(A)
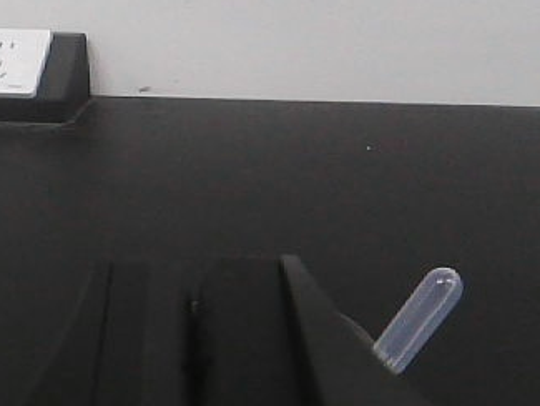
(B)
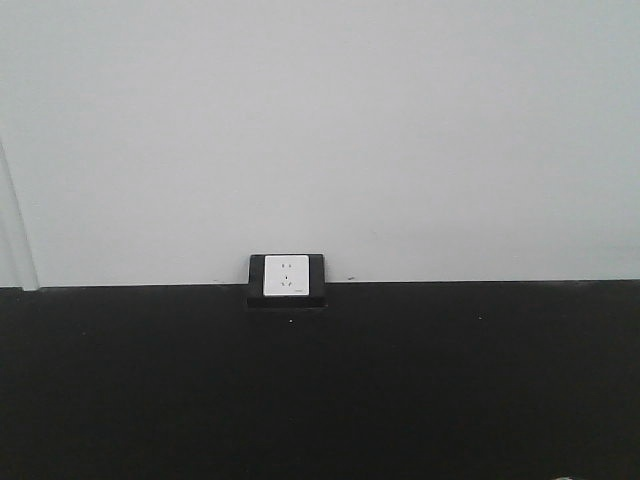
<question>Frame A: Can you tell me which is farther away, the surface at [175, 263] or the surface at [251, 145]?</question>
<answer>The surface at [251, 145].</answer>
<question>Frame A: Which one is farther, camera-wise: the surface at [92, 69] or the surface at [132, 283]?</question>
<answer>The surface at [92, 69].</answer>
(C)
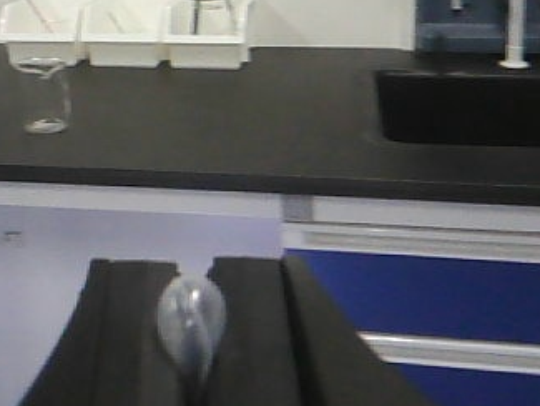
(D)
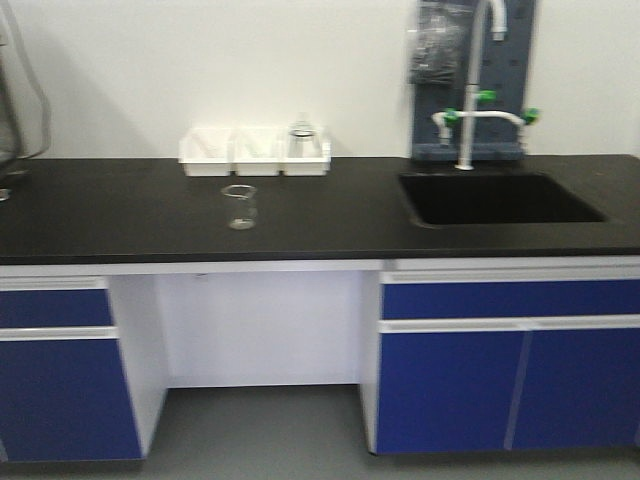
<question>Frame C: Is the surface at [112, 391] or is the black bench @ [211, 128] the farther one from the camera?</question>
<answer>The black bench @ [211, 128].</answer>
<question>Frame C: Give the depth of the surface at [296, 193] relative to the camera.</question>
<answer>Roughly 972 mm.</answer>
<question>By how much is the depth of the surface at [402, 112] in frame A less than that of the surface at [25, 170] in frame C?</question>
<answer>215 mm.</answer>
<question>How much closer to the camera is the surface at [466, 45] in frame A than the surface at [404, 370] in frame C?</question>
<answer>272 mm.</answer>
